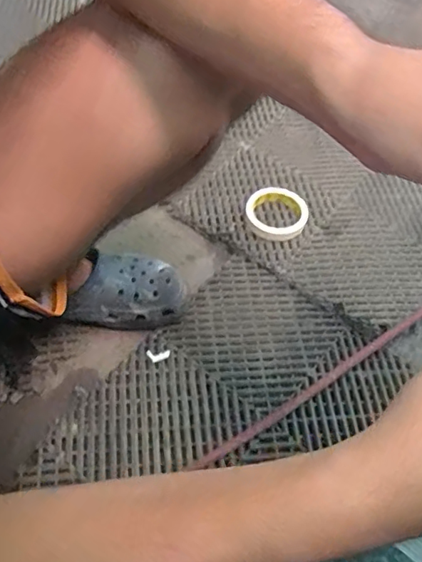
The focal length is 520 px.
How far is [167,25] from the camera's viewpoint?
331 millimetres

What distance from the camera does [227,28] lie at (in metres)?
0.296

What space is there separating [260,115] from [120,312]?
1.621 feet

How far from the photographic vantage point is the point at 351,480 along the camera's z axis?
190 millimetres

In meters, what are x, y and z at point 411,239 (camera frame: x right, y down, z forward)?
(0.314, -0.064, 0.827)

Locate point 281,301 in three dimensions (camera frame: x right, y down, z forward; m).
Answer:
(0.102, 0.030, 0.759)

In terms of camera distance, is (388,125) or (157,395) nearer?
(388,125)

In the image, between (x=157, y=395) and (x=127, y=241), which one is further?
(x=127, y=241)

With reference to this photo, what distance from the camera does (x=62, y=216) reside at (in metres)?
0.462

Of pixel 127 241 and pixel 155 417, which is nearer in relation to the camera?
pixel 155 417

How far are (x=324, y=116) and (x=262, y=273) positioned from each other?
0.512 meters

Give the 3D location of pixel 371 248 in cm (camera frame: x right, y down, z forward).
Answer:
(24.7, -4.9, 81.0)

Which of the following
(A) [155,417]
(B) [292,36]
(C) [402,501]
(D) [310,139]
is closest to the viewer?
(C) [402,501]

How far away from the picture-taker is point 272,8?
275 mm

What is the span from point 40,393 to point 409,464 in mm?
553

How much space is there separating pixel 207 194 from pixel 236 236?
9.2cm

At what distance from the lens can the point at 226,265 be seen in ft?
2.581

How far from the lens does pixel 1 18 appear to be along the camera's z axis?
1005 mm

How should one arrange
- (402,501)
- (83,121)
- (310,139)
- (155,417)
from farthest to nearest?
(310,139), (155,417), (83,121), (402,501)

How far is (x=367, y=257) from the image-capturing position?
0.801m

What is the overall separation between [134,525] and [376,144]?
20.4 cm

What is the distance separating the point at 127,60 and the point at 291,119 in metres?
0.631

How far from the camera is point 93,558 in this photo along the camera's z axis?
8.79 inches
